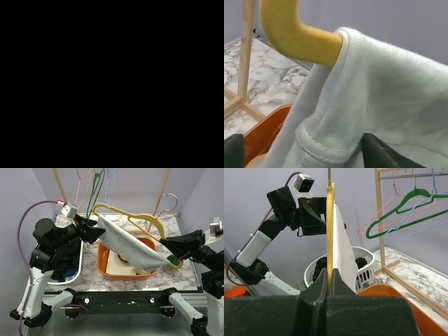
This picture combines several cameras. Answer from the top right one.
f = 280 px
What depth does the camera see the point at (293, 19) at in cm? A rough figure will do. roughly 8 centimeters
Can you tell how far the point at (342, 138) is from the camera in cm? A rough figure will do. roughly 12 centimeters
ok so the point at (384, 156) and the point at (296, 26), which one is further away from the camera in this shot the point at (384, 156)
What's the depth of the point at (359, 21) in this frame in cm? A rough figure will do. roughly 88 centimeters
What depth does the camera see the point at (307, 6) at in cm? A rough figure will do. roughly 95 centimeters
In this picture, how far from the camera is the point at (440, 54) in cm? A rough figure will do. roughly 81 centimeters
